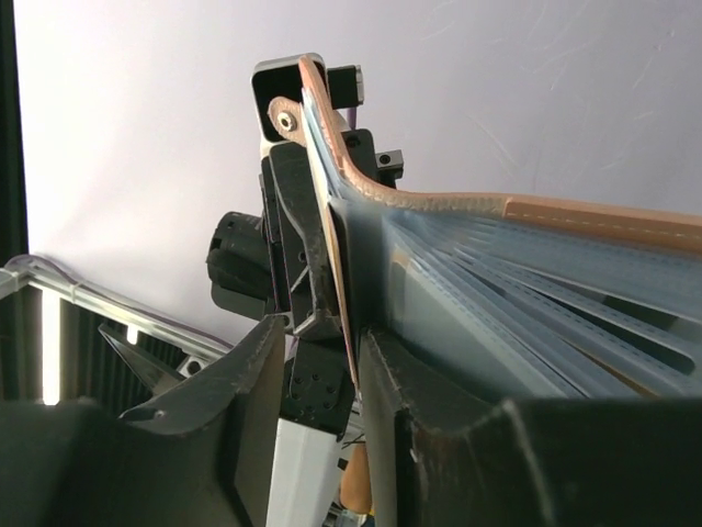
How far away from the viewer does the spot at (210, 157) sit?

0.642 m

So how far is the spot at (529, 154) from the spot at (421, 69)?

0.158 m

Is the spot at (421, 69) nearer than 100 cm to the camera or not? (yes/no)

yes

